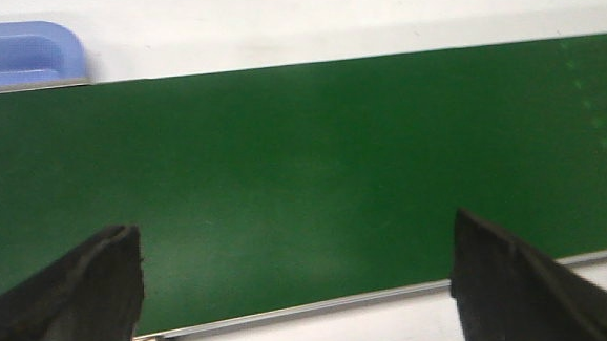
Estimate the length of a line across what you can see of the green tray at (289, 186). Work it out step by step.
True span ~ 14.7 cm
Edges: (284, 67), (308, 303)
Apparent span = sqrt((308 - 284)**2 + (303 - 67)**2) = 237 px
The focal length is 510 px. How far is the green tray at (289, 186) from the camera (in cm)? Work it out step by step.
Depth = focal length * true span / apparent span = 510 * 14.7 / 237 = 31.6 cm
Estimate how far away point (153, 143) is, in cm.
30.5
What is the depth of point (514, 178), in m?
0.315
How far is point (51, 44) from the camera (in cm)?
37.2
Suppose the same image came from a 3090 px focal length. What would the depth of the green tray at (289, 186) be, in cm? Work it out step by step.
Depth = focal length * true span / apparent span = 3090 * 14.7 / 237 = 191.7 cm
